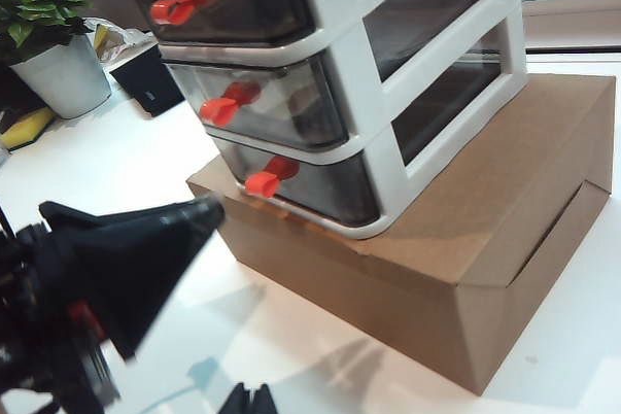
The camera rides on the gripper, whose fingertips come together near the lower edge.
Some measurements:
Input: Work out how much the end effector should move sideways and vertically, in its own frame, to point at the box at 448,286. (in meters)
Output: Move 0.073 m to the right and 0.050 m down.
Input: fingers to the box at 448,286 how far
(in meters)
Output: I estimate 0.133 m.
